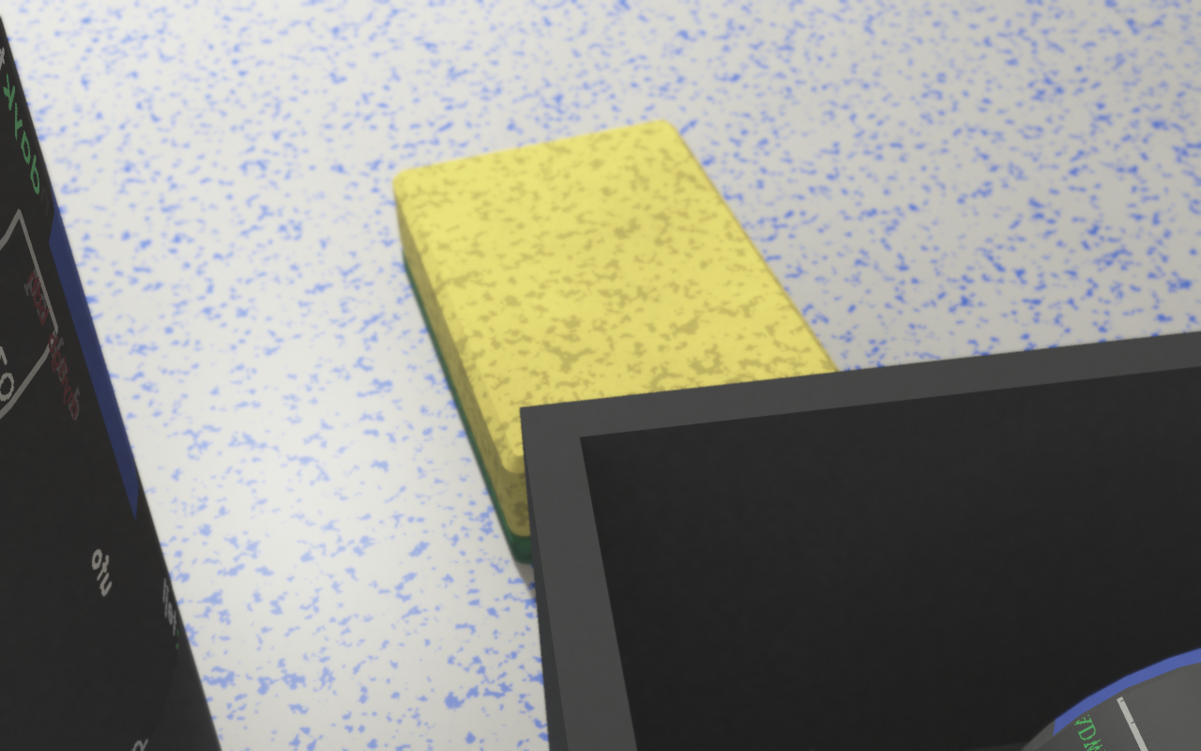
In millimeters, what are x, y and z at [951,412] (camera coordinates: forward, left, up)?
(195, -43, -4)

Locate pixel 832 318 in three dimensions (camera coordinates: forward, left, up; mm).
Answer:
(325, -47, 11)

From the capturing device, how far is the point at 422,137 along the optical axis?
0.383 meters

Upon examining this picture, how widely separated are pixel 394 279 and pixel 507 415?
0.081 meters

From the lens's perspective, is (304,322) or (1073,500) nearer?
(1073,500)

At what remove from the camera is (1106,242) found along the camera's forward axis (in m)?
0.342

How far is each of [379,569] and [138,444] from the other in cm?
5.9

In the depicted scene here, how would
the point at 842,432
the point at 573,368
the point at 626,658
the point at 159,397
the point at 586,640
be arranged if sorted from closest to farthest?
the point at 586,640
the point at 842,432
the point at 626,658
the point at 573,368
the point at 159,397

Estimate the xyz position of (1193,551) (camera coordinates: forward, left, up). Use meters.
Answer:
(0.218, -0.080, -0.024)

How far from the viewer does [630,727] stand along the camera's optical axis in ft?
0.515

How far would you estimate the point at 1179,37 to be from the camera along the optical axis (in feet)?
1.337

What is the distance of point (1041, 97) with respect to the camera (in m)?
0.388

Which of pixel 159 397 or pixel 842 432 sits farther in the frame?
pixel 159 397

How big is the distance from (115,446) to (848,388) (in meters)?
0.088

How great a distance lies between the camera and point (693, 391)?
0.195 meters

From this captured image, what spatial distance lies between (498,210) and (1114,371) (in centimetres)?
14.9

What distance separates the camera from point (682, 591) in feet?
0.686

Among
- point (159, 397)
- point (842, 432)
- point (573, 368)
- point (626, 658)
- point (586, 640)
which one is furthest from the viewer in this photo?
point (159, 397)

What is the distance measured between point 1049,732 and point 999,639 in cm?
5.0

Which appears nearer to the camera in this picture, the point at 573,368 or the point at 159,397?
the point at 573,368

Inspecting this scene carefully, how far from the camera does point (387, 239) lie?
1.152ft

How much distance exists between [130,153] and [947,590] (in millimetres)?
243

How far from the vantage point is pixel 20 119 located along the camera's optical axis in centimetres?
16.3
